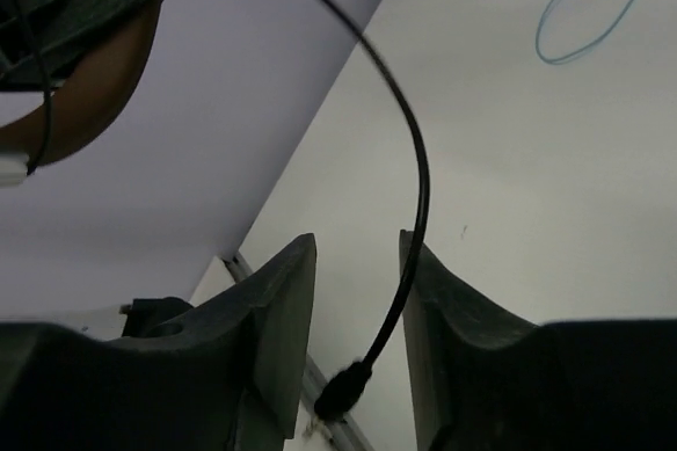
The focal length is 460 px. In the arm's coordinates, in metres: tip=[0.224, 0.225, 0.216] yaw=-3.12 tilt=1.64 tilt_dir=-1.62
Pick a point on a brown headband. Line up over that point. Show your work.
Brown headband: at (101, 84)
Going straight down, the gripper lands at: (627, 396)
Error right in the image ≈ -0.103 m
Error up in the image ≈ 0.113 m
Image right, in the arm's axes = (cos(yaw), sin(yaw)) = (cos(-3.12), sin(-3.12)) = (-1.000, -0.022)
Image up, in the arm's axes = (-sin(yaw), cos(yaw)) = (0.022, -1.000)
Move = error right * image right + error up * image up = -0.103 * (-1.000, -0.022) + 0.113 * (0.022, -1.000) = (0.105, -0.111) m
Target = tip + move = (0.224, 0.225) + (0.105, -0.111) = (0.329, 0.114) m
Distance to move = sqrt(0.105^2 + (-0.111)^2) = 0.153 m
Lined up to begin with (within 0.02 m)? 0.153 >= 0.02, so no
